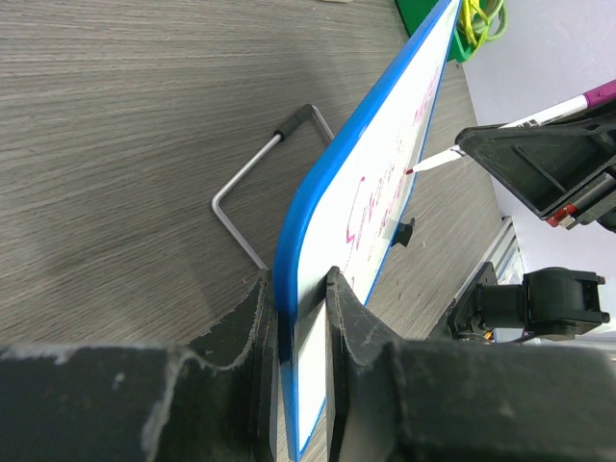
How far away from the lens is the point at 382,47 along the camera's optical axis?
469mm

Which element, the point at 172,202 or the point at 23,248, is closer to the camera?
the point at 23,248

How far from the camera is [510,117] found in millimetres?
700

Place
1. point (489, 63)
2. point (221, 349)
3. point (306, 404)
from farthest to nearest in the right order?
point (489, 63) → point (306, 404) → point (221, 349)

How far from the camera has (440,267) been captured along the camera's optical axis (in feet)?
1.657

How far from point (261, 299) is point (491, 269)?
604 mm

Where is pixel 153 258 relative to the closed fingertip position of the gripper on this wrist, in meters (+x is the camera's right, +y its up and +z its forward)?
(-0.087, 0.004, 0.069)

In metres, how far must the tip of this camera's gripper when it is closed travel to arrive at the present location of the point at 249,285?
0.123

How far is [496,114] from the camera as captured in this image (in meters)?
0.712

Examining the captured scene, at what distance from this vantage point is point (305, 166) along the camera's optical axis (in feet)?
1.076

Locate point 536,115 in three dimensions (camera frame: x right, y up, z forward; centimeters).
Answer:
(16.4, 8.4, 26.9)

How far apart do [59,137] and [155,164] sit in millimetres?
51

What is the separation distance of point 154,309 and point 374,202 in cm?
13.7

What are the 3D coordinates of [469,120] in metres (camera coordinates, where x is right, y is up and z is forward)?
(0.293, 0.205, 0.686)

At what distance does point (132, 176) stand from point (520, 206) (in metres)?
0.751

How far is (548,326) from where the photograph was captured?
47.2 centimetres

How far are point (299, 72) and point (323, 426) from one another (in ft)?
0.999

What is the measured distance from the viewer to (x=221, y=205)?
0.845ft

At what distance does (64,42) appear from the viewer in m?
0.199

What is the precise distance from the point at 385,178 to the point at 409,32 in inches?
16.60

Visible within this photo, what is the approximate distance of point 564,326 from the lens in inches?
18.11

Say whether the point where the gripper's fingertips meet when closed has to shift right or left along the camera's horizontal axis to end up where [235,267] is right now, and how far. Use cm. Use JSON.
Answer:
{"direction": "left", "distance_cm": 4.7}

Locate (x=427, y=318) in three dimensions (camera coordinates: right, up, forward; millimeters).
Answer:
(144, -103, 457)

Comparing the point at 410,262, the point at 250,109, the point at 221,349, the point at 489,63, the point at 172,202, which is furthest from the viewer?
the point at 489,63

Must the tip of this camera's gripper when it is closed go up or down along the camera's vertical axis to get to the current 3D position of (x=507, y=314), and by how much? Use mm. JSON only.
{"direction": "down", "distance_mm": 93}

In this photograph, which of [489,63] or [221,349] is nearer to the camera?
[221,349]
